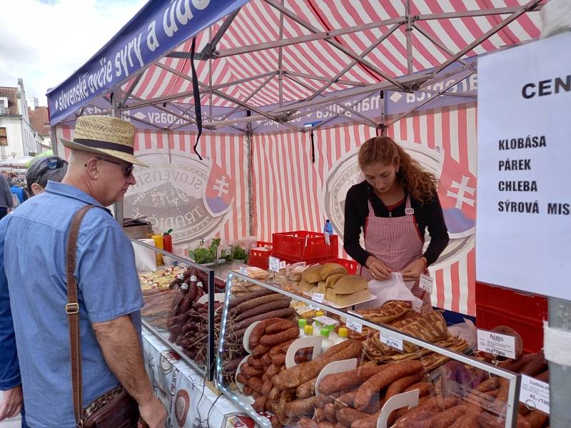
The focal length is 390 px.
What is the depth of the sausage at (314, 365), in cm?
178.4
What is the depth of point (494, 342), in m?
1.701
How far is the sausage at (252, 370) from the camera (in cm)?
209.4
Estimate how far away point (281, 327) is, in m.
2.135
